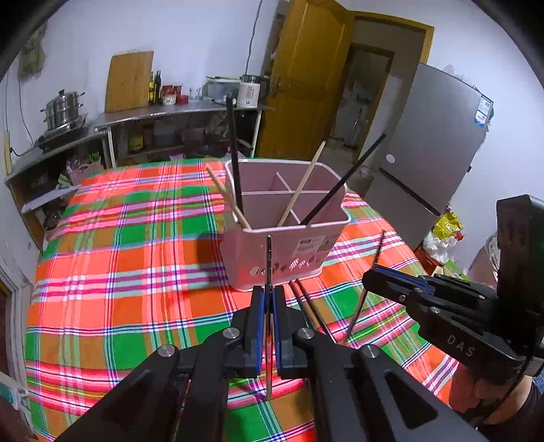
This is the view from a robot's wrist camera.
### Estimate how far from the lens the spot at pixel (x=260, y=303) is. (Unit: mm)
102 millimeters

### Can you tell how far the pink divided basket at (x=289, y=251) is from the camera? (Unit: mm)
251 millimeters

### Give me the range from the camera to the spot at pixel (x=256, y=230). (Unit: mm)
206 millimeters

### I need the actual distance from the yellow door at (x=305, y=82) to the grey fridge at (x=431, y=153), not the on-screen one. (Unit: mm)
1188 millimeters

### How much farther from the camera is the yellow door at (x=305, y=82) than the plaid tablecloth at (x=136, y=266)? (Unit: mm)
1142 millimeters

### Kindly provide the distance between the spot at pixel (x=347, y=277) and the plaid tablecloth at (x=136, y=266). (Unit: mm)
330 millimeters

